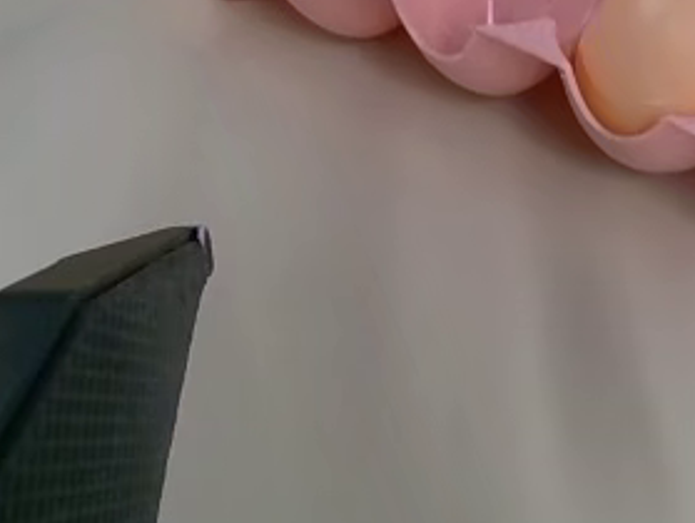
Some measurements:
What is the depth value of pixel column 330, row 70? 25.4 centimeters
Estimate the distance from the camera to pixel column 180, row 103. 25.0 centimeters
I want the one farther from the camera, pixel column 145, row 207 or pixel column 531, row 429. Pixel column 145, row 207
I need to know: is pixel column 504, row 93 over 50 centimeters from the camera? (yes/no) No
whats closer to the camera pixel column 671, row 105 or pixel column 591, row 188 Pixel column 671, row 105
